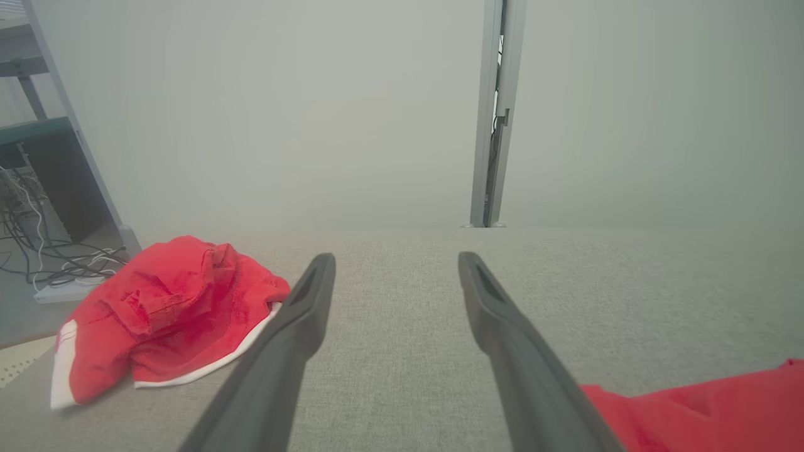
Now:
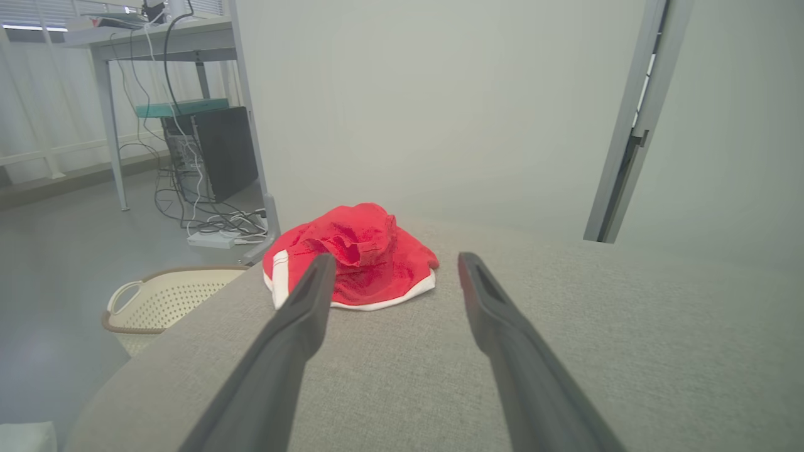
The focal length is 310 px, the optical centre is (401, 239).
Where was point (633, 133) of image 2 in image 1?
[496, 114]
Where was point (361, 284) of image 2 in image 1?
[176, 348]
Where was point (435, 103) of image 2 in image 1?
[296, 101]
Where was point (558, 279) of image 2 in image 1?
[424, 285]
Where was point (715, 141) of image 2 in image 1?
[568, 114]
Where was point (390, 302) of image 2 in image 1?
[216, 364]
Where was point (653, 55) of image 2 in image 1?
[501, 35]
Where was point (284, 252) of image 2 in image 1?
[72, 323]
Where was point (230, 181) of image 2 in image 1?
[87, 215]
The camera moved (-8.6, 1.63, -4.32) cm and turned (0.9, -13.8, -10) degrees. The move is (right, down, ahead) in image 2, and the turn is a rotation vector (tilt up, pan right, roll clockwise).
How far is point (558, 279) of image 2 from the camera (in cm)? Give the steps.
Same point in image 1: (424, 285)
Lens distortion: small
Corrected for the turn = (424, 285) rotated by (-0.9, 13.8, 10) degrees = (492, 302)
Shift in x = 492 - 558 = -66 px
Pixels from centre = 492 - 401 = 91 px
Depth = (focal length × move right - pixels from centre × move ahead) / shift = (310 × (-8.6) - 91 × (-4.32)) / (-66) = (-2666 - (-393.12)) / (-66) = -2272.88 / (-66) = 34.4 cm
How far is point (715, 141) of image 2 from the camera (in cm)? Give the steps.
Same point in image 1: (568, 114)
Lens distortion: too large to triangulate
Depth by eye ≈ 55.6 cm
